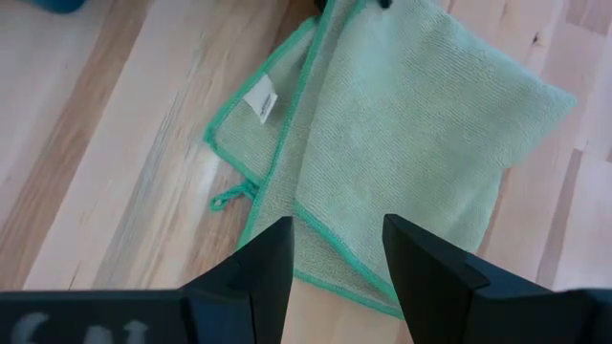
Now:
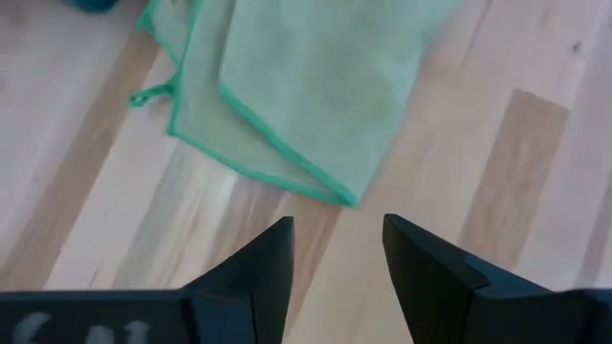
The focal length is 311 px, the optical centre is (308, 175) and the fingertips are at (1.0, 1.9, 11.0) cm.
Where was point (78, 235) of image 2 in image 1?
[57, 233]
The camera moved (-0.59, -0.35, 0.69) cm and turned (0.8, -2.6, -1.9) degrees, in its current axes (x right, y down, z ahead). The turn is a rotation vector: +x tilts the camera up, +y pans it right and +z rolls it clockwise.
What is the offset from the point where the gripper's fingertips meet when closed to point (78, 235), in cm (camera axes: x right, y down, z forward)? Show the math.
In image 1: (57, 233)
Lens distortion: small
Corrected for the turn = (57, 233) rotated by (-0.8, 2.6, 1.9) degrees = (77, 228)
Parallax in y = 228 - 235 = -7 px, too small to triangulate
Estimated depth ~ 22.3 cm
Right of the camera ~ -16.7 cm
Down from the camera ~ 4.4 cm
From the fingertips = (right, down, depth) - fingertips = (-16.7, 4.4, 22.3) - (1.0, 1.9, 11.0) = (-17.7, 2.5, 11.3) cm
Is that point where the fingertips would close? no
